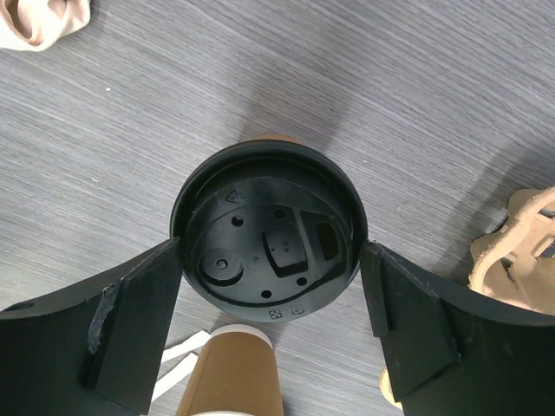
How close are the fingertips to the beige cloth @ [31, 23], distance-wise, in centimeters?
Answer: 17.2
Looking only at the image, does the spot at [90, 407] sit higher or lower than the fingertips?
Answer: lower
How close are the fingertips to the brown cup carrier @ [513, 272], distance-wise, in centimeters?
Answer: 22.0
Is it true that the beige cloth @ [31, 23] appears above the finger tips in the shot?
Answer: yes
